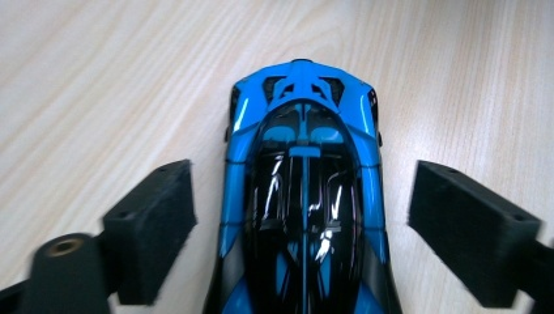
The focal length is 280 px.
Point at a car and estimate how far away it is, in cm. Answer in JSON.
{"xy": [302, 263], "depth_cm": 9.1}
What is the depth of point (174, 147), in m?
0.147
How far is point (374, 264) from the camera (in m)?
0.094
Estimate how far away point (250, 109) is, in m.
0.124
